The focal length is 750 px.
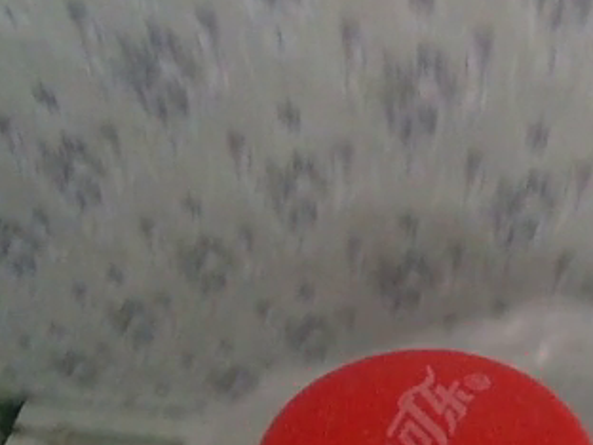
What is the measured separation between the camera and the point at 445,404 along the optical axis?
0.213ft

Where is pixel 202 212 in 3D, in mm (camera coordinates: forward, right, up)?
(417, -49, 5)

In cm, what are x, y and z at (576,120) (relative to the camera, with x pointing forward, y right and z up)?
(32.9, 12.7, 4.7)

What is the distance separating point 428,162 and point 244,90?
0.304 feet

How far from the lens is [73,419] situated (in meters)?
0.578

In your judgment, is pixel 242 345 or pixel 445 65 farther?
pixel 242 345

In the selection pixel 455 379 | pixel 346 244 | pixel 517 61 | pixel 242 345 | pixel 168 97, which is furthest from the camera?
pixel 242 345

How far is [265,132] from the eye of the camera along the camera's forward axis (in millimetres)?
369

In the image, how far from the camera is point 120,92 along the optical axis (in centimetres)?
36.9

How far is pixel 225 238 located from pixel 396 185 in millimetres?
107

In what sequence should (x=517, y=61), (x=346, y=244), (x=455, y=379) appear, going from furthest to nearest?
(x=346, y=244), (x=517, y=61), (x=455, y=379)

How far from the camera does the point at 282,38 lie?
1.086 ft

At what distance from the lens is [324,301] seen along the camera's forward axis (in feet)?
1.488

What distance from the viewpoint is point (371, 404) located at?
0.066 m

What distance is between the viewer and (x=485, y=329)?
0.447 m

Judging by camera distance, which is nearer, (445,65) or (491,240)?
(445,65)

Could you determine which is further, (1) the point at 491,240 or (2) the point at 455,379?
(1) the point at 491,240

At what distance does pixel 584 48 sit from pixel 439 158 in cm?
8.6

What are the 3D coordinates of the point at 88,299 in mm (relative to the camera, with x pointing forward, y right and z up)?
(493, -130, -50)

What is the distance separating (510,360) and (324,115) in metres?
0.215

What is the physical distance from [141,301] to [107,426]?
141mm

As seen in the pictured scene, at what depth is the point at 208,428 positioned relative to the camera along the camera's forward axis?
561mm

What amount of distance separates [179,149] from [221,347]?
16.8 centimetres
